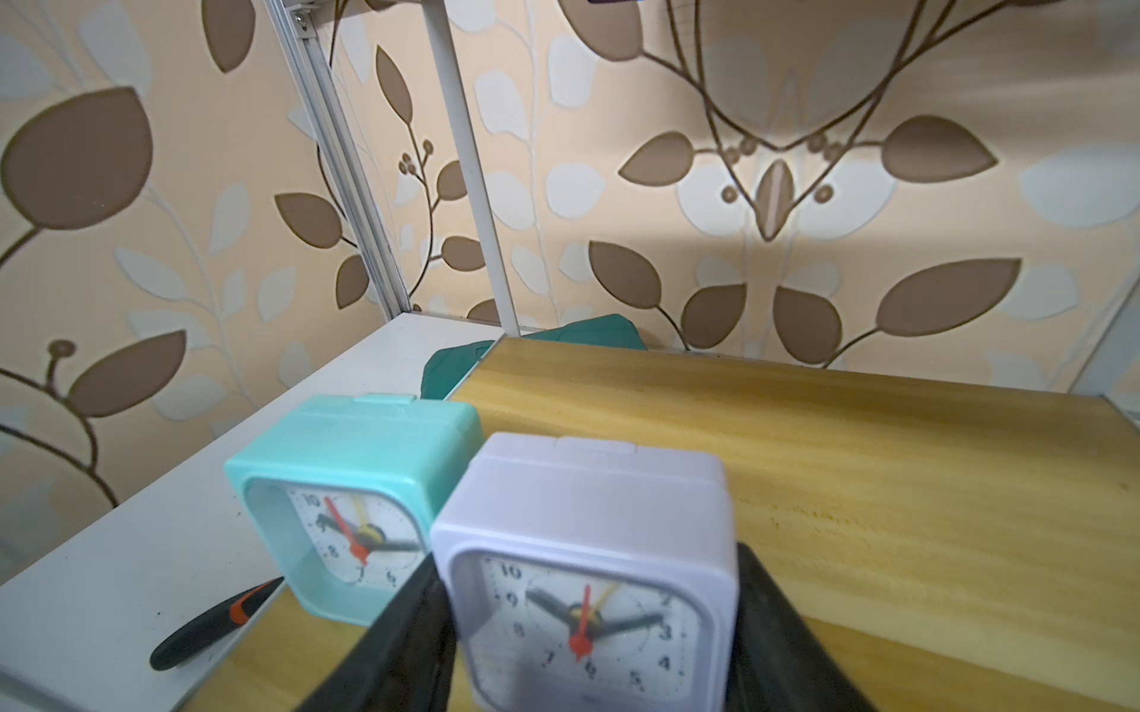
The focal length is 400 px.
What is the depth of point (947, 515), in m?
0.13
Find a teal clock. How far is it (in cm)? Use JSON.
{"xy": [346, 478], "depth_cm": 9.7}
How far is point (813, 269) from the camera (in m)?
0.43
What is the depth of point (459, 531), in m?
0.07
